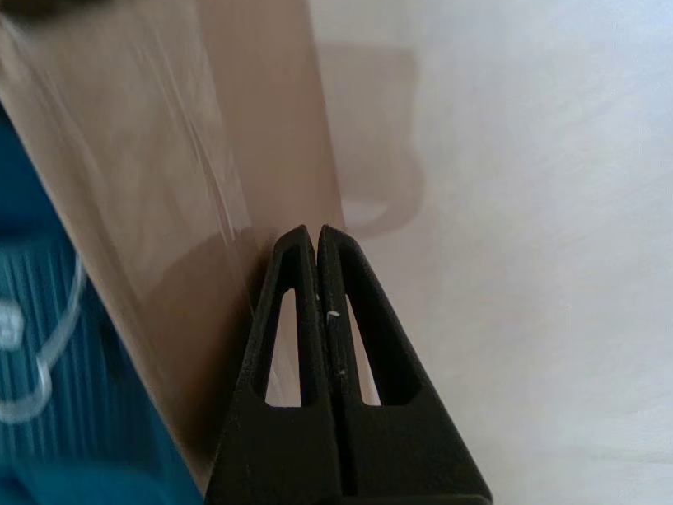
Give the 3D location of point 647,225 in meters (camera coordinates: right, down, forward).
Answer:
(0.103, -0.009, 0.191)

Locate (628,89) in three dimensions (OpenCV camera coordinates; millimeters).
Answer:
(85, -48, 169)

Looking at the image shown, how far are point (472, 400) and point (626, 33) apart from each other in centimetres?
16.2

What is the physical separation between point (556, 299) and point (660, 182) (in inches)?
2.15

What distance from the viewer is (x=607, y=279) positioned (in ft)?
0.674

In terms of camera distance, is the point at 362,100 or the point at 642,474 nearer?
the point at 362,100

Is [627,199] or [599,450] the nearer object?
[627,199]

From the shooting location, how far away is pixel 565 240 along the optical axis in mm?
199

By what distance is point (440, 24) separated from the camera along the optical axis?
16.6cm

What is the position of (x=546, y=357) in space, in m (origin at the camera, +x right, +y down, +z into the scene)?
(0.086, 0.044, 0.231)

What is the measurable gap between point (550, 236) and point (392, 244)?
56mm

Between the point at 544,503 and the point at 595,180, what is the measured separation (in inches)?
7.35

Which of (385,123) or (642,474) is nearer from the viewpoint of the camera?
(385,123)

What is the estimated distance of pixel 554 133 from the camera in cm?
17.9

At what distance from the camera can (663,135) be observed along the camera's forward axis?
0.174 meters

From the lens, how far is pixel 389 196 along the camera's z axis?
0.201 metres

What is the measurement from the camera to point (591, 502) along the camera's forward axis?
28.0 cm

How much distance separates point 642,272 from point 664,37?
0.265ft

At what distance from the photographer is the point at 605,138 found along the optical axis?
178 millimetres

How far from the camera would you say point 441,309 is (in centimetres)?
22.6

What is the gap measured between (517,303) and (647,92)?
86 millimetres
